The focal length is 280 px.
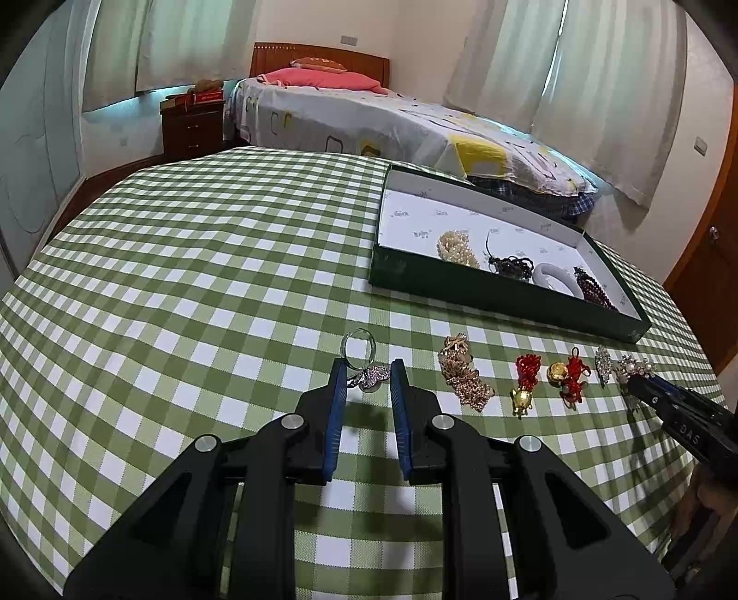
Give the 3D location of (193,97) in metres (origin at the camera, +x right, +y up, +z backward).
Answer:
(-1.193, 1.356, -1.284)

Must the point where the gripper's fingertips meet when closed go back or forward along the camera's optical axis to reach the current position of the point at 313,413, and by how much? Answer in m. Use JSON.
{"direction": "back", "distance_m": 0.046}

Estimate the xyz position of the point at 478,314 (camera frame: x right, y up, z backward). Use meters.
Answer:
(0.086, -0.013, -0.213)

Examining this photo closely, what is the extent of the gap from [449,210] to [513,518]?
1.148 ft

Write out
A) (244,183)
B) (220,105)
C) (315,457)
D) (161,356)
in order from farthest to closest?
1. (220,105)
2. (244,183)
3. (161,356)
4. (315,457)

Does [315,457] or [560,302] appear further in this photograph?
[560,302]

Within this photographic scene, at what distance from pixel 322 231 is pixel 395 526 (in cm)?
23.8

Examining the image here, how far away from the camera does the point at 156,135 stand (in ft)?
4.82

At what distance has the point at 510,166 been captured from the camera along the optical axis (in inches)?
24.70

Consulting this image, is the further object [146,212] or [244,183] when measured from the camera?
[244,183]

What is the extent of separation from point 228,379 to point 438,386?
0.12m

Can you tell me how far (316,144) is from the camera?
85.6 centimetres

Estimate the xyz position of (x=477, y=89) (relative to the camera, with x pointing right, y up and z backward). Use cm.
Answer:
(79.0, 153.1, -156.3)

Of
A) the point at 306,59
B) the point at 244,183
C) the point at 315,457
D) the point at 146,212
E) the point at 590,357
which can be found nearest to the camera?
the point at 315,457

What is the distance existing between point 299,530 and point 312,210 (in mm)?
277

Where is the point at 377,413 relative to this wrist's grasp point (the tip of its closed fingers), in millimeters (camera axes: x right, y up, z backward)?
(4, -26, -11)

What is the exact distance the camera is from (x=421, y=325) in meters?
0.19

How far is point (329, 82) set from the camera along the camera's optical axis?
1575 mm

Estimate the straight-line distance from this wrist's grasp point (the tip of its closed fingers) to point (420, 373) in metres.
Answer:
0.05

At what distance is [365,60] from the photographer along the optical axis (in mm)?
2020

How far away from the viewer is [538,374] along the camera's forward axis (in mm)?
177

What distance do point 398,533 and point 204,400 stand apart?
11.7cm

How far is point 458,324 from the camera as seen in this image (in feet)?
0.66

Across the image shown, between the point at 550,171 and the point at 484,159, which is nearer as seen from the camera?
the point at 484,159

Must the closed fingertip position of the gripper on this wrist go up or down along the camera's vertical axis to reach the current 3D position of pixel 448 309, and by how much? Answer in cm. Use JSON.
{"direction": "up", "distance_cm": 2.6}

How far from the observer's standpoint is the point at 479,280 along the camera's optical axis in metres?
0.20

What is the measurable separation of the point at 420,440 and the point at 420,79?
284.5 cm
